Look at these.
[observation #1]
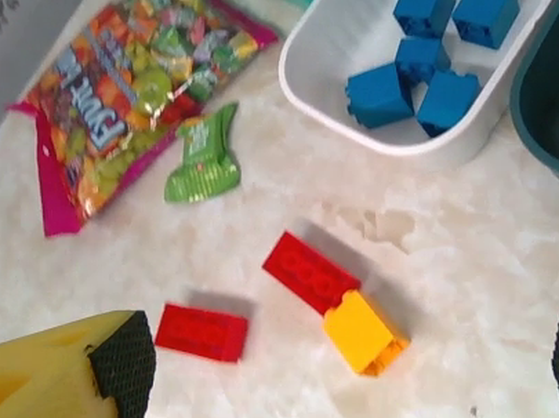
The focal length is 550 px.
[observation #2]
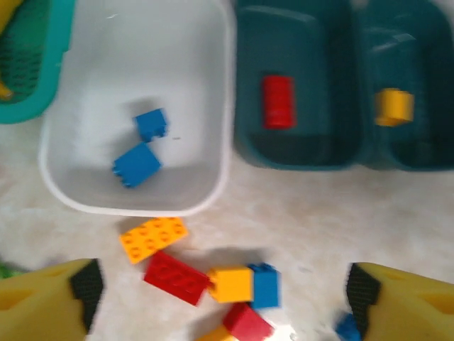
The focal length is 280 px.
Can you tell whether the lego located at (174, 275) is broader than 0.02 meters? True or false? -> true
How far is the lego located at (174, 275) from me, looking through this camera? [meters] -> 0.287
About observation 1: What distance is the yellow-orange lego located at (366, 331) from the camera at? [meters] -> 0.326
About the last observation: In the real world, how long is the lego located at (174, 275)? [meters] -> 0.063
